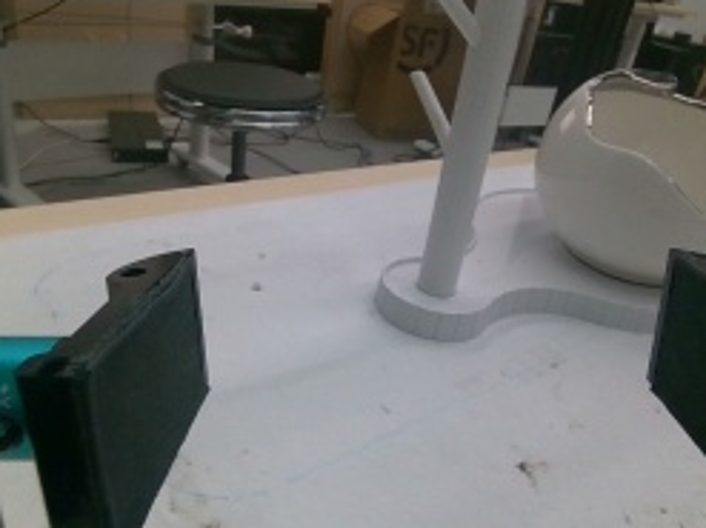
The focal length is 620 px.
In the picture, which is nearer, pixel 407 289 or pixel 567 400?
pixel 567 400

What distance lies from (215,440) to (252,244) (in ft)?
0.508

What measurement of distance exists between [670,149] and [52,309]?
0.364 m

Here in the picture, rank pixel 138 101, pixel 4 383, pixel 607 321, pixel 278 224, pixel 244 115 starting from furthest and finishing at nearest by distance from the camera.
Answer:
pixel 138 101, pixel 244 115, pixel 278 224, pixel 607 321, pixel 4 383

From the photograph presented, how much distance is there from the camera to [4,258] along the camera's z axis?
1.014ft

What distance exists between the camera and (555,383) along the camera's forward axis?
0.282m

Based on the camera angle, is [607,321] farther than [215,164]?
No

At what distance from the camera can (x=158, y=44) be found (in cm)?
206.0

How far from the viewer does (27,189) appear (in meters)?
1.803

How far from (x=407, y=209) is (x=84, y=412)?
0.379 meters

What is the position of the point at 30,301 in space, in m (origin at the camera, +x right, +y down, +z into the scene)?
(-0.144, 0.017, 0.281)

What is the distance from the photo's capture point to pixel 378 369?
27.3 cm

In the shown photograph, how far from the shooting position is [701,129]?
0.383m

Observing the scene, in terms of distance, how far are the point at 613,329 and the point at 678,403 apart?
25.2 centimetres

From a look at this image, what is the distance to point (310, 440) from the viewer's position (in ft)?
0.751

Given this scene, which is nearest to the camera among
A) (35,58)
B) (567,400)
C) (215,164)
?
(567,400)

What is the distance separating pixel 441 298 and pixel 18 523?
7.79 inches

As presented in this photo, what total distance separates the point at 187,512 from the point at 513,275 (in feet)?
0.713

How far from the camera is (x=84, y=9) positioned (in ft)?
6.386

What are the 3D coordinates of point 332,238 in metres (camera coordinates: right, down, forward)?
(-0.012, -0.015, 0.381)

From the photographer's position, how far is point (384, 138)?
2.842m

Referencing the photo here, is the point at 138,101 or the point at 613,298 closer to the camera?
the point at 613,298

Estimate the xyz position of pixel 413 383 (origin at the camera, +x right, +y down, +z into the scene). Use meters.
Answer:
(0.026, 0.052, 0.267)
